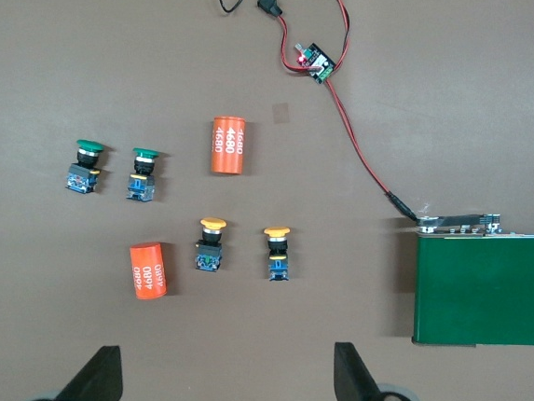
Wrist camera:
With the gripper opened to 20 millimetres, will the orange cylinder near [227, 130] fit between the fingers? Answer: no
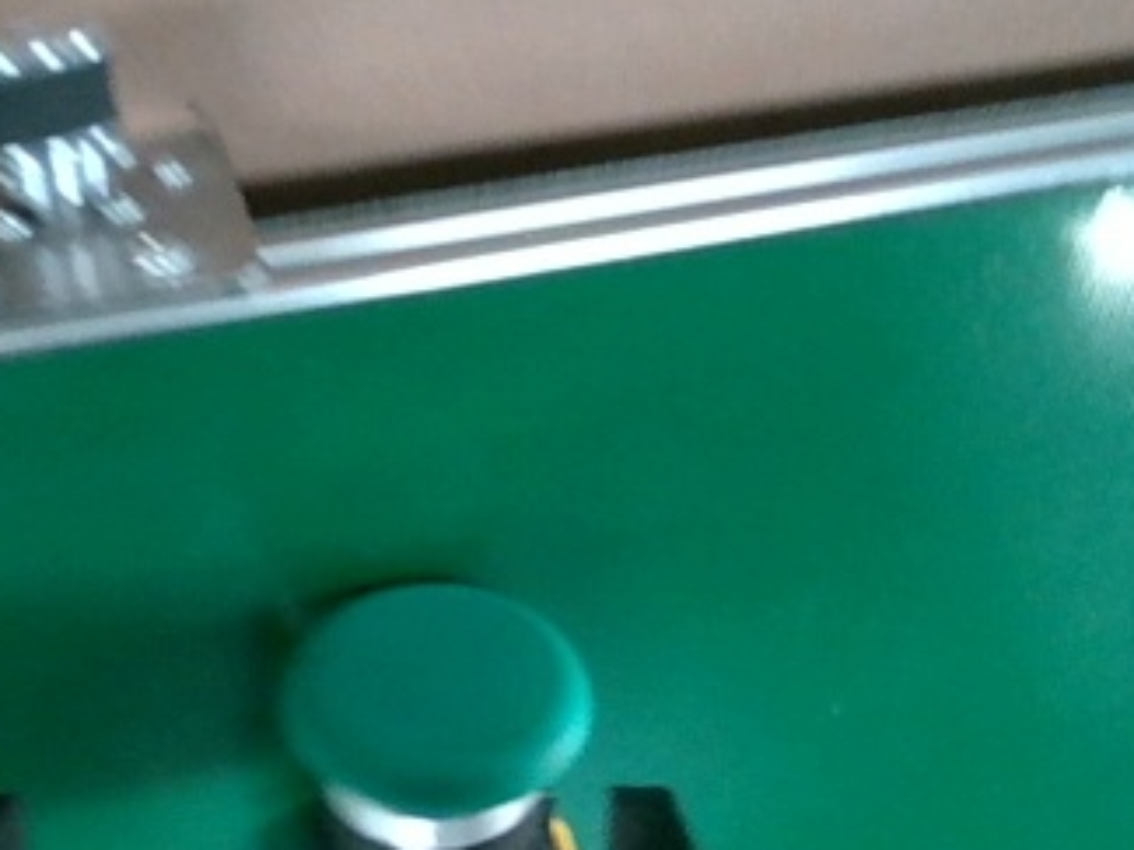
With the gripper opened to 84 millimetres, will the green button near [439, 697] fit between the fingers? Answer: yes
